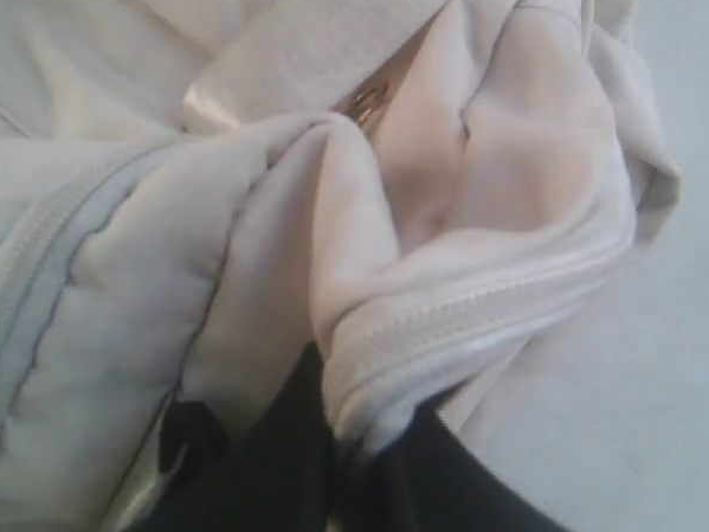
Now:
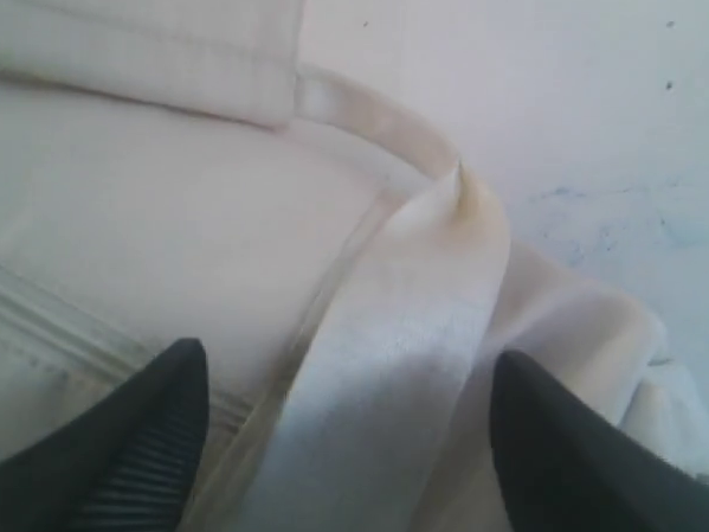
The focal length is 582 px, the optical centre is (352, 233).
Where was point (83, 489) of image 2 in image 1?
on the gripper
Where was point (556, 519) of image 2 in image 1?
on the gripper
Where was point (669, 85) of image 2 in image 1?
out of view
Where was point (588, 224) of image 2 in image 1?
out of view
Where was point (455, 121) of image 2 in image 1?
out of view
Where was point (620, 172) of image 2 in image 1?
out of view
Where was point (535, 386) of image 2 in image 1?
on the gripper
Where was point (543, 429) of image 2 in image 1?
on the gripper
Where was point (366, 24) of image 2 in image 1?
out of view
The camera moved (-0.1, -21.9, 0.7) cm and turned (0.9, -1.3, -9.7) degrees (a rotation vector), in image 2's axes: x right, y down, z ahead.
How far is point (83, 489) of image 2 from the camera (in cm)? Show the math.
Same point in image 1: it moves with the camera, so can't triangulate
Estimated depth ≈ 6.7 cm
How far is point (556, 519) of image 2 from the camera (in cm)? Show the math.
Same point in image 1: it moves with the camera, so can't triangulate
Estimated depth ≈ 8.7 cm
